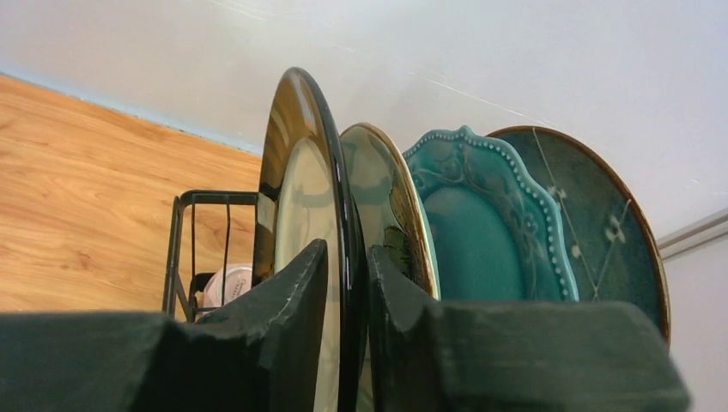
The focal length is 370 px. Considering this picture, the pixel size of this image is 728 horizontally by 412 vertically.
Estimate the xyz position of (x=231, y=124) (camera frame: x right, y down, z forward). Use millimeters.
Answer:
(-204, -126, 581)

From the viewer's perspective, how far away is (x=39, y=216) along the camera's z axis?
18.30 inches

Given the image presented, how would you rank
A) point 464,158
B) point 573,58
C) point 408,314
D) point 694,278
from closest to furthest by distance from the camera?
point 408,314 → point 464,158 → point 573,58 → point 694,278

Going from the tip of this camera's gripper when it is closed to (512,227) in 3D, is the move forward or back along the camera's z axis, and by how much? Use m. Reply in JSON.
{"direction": "forward", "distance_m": 0.036}

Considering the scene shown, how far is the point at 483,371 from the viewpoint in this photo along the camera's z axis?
0.031 metres

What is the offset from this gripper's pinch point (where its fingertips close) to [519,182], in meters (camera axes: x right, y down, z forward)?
(0.081, -0.028, 0.023)

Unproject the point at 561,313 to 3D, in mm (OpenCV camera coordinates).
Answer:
(18, 10, 33)

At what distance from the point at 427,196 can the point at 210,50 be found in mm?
385

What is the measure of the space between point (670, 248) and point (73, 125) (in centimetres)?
99.3

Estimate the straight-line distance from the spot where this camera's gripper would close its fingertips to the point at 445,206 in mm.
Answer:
111

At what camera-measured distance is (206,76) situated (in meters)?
0.515

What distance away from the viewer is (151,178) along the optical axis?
1.765 ft

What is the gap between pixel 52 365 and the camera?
0.031m

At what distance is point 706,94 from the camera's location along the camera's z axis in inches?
16.96

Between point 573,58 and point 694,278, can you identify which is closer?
point 573,58

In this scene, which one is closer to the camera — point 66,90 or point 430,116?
point 430,116

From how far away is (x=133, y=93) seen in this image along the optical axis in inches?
22.08

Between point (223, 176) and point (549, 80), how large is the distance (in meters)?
0.475

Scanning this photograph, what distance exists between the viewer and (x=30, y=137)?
516 mm

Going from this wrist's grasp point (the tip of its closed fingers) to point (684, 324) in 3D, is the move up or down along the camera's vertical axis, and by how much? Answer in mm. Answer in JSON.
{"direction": "down", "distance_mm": 178}

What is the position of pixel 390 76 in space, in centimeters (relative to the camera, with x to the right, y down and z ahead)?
(3.9, -16.4, 47.5)

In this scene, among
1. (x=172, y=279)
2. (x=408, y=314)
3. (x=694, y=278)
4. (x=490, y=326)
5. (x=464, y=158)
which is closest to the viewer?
(x=490, y=326)

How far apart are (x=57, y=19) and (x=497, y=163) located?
58.9 centimetres

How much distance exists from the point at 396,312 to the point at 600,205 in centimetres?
15.4

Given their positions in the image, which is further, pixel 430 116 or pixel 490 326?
pixel 430 116

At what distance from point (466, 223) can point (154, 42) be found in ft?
1.583

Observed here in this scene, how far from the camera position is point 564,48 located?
412 mm
